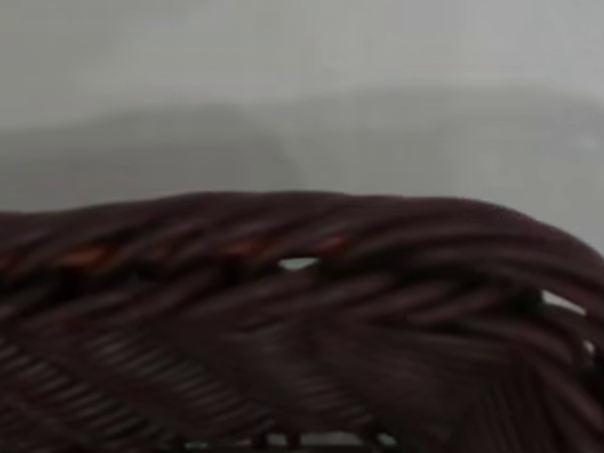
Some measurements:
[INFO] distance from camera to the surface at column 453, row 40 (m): 0.256
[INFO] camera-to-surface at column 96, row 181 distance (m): 0.265
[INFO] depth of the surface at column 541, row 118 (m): 0.250
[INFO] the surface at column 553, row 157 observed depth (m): 0.248
